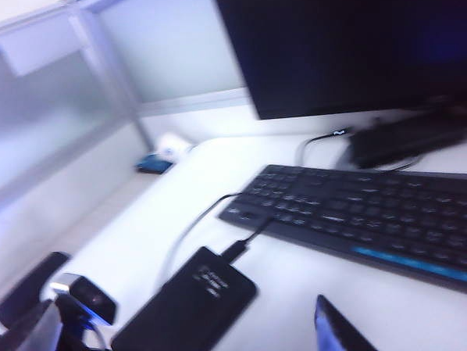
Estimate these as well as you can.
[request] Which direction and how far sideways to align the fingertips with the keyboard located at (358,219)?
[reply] right 15.7 centimeters
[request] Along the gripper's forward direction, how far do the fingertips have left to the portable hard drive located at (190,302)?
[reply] approximately 12.7 centimeters
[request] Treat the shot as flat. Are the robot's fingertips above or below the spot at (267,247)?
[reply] below
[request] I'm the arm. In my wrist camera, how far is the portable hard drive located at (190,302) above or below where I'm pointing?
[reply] down 17.0 centimeters
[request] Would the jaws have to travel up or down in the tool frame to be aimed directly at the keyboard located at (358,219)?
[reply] down
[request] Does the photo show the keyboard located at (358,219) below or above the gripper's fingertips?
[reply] above
